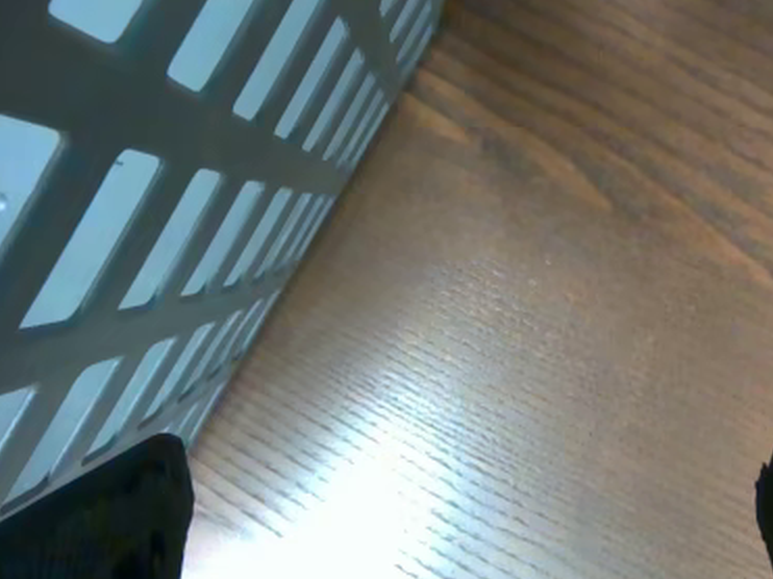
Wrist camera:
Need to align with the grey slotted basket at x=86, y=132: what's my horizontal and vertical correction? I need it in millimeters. I'd say 46 millimeters to the left and 47 millimeters up.
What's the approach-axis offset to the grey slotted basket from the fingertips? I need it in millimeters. 10 millimeters from the fingertips.
